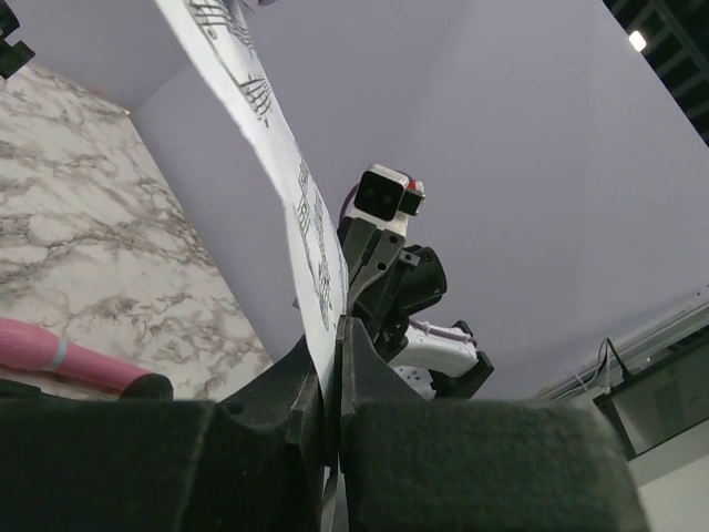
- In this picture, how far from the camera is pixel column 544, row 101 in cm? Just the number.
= 83.7
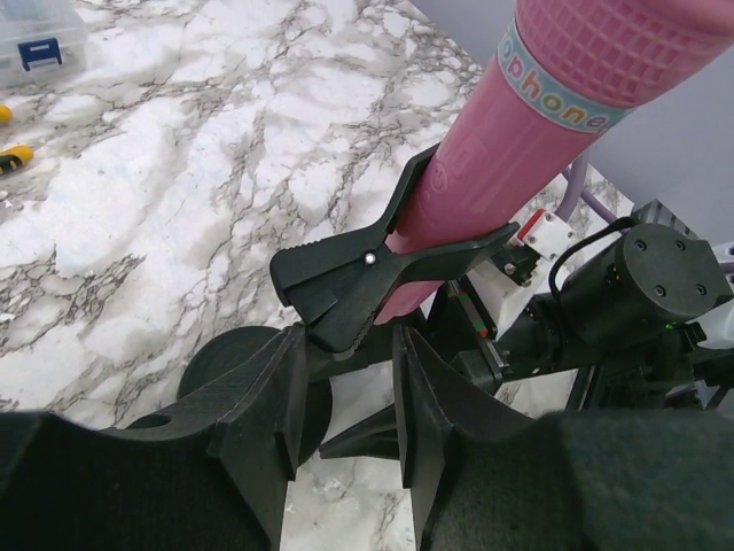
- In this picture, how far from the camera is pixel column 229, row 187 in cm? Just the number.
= 39.7
